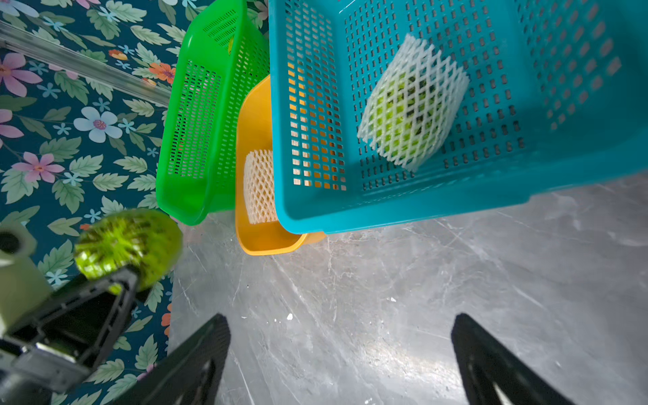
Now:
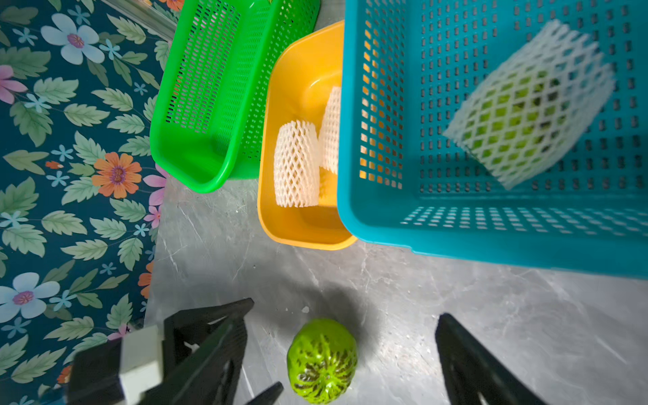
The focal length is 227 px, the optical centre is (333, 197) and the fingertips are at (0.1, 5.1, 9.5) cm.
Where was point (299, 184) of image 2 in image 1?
[264, 201]
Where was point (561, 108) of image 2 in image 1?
[420, 98]
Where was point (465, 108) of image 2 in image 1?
[364, 113]
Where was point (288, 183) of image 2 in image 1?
[258, 202]
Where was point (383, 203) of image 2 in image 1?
[319, 201]
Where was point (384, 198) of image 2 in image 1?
[321, 198]
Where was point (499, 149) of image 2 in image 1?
[385, 139]
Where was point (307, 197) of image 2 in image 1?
[273, 212]
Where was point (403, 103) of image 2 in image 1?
[339, 119]
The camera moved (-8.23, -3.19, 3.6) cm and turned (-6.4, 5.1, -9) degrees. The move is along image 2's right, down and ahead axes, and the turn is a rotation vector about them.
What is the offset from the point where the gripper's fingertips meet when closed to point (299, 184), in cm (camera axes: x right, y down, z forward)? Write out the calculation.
Same point in image 1: (264, 201)
Lens distortion: small
Corrected for the turn = (264, 201) rotated by (6.4, -5.1, 9) degrees = (243, 162)
Disparity in x = 243 - 299 = -56 px
Pixels from centre = 243 - 333 = -90 px
Depth = (focal length * move right - pixels from centre * move ahead) / disparity = (227 * (-8.23) - (-90) * 3.6) / (-56) = (-1868.21 - (-324)) / (-56) = -1544.21 / (-56) = 27.6 cm
Right of the camera = (x - centre x) * depth / focal length = (299 - 333) * 27.6 / 227 = -4.1 cm
Down from the camera = (y - centre y) * depth / focal length = (184 - 197) * 27.6 / 227 = -1.6 cm
Offset = (right, down, depth) - fingertips = (-4.1, -1.6, 27.6) - (0.1, 5.1, 9.5) = (-4.2, -6.7, 18.1) cm
Is that point where the fingertips would close? no
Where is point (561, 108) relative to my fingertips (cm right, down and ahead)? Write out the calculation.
Same point in image 1: (420, 98)
Lens distortion: small
Corrected for the turn = (420, 98) rotated by (6.4, -5.1, 9) degrees = (418, 84)
Disparity in x = 418 - 561 = -143 px
Pixels from centre = 418 - 333 = 85 px
Depth = (focal length * move right - pixels from centre * move ahead) / disparity = (227 * (-8.23) - 85 * 3.6) / (-143) = (-1868.21 - 306) / (-143) = -2174.21 / (-143) = 15.2 cm
Right of the camera ~ 15.3 cm
Down from the camera ~ -5.5 cm
Offset = (right, down, depth) - fingertips = (15.3, -5.5, 15.2) - (0.1, 5.1, 9.5) = (15.2, -10.6, 5.7) cm
Is that point where the fingertips would close? no
